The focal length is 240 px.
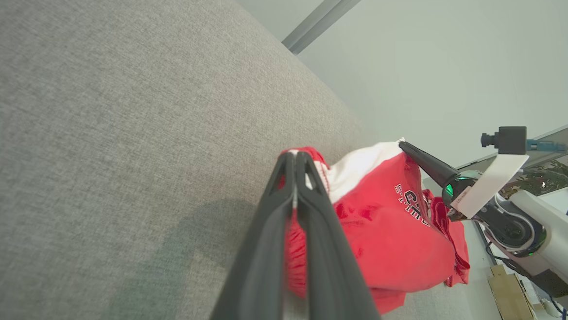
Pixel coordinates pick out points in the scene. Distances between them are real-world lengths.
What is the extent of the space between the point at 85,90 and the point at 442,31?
2.684ft

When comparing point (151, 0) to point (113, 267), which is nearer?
point (113, 267)

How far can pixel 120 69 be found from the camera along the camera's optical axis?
147 millimetres

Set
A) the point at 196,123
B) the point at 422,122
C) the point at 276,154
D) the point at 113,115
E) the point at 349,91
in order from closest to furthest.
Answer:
the point at 113,115, the point at 196,123, the point at 276,154, the point at 349,91, the point at 422,122

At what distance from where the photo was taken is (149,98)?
0.507 ft

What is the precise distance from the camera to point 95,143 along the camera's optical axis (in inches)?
4.89

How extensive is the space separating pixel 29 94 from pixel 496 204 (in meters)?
0.400

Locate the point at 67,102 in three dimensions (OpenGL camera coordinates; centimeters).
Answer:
(-11.5, 3.0, -12.1)

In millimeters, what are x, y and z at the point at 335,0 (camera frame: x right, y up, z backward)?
(133, 409, -577)

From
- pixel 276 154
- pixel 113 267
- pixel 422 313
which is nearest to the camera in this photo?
pixel 113 267

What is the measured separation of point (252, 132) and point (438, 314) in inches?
15.63

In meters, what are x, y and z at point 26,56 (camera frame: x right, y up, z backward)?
(-0.134, 0.053, -0.114)

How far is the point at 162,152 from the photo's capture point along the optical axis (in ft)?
0.485

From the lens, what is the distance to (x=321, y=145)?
0.943ft

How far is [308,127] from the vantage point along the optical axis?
285 millimetres

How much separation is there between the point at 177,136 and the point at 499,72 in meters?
0.992

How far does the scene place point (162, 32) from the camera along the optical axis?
7.23 inches

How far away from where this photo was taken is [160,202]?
137 millimetres

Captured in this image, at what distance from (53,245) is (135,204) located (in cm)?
3.6

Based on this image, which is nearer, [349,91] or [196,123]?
[196,123]

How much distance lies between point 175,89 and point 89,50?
54 millimetres

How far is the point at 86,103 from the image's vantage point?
0.419ft

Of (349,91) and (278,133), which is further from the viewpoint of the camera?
(349,91)
